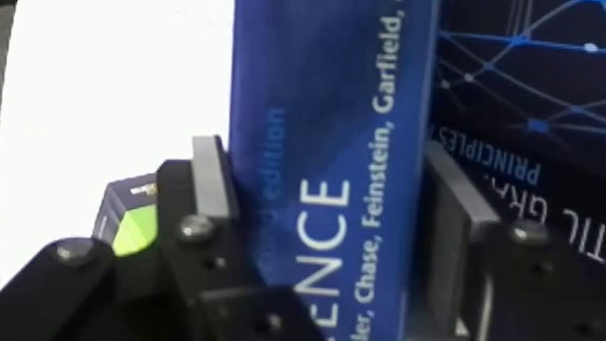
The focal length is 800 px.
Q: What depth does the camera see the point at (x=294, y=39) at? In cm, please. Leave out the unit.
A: 13.7
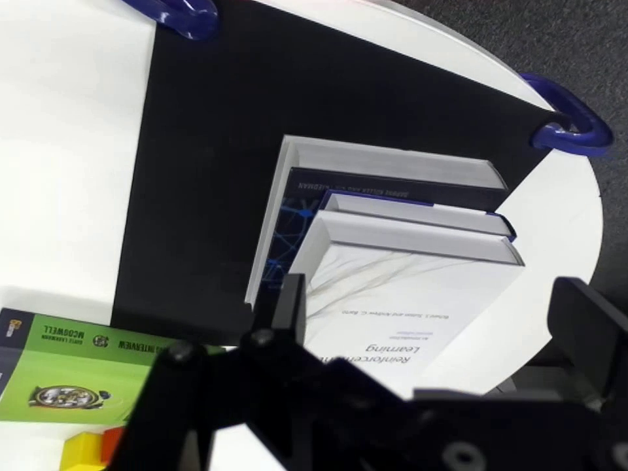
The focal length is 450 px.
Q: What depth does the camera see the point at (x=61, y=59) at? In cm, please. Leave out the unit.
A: 30.6
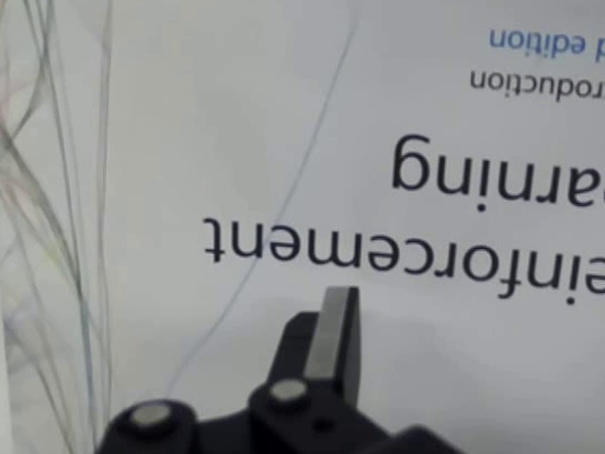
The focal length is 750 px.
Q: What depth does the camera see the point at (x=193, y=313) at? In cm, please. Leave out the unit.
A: 18.1
